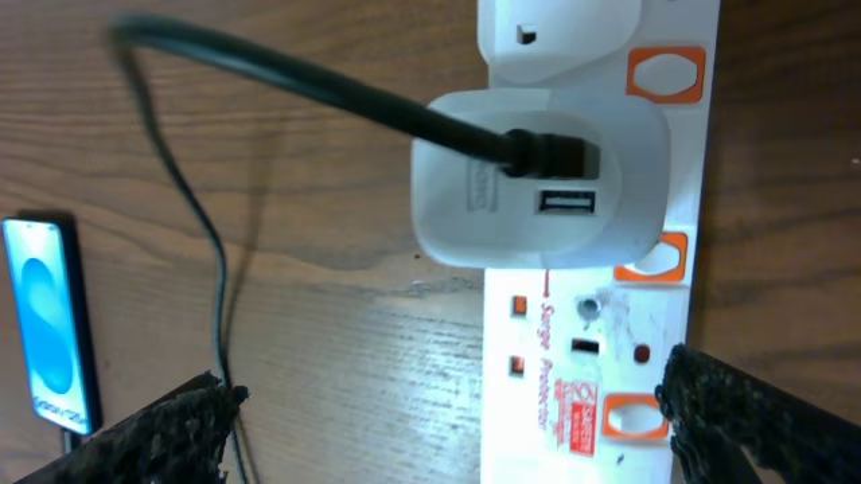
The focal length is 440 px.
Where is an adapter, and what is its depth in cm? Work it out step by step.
Pixel: (498, 221)
Edge pixels: (412, 178), (669, 178)
Apparent size = 669 - 412 = 257 px
Physical size ≈ 6.8 cm
Depth = focal length × physical size / apparent size = 440 × 6.8 / 257 = 11.6 cm
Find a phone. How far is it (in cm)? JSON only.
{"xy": [43, 254], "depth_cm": 30.0}
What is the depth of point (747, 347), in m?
0.153
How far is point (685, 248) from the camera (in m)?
0.136
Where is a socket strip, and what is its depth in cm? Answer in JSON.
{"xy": [587, 324], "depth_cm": 14.6}
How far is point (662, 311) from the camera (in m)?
0.140
